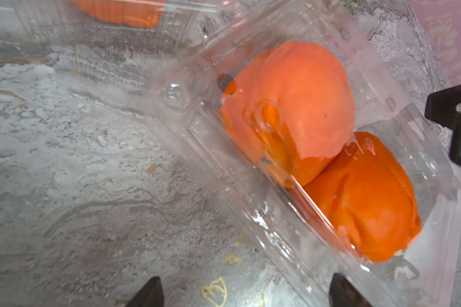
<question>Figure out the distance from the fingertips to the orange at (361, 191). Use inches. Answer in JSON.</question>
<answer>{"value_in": 3.0}</answer>
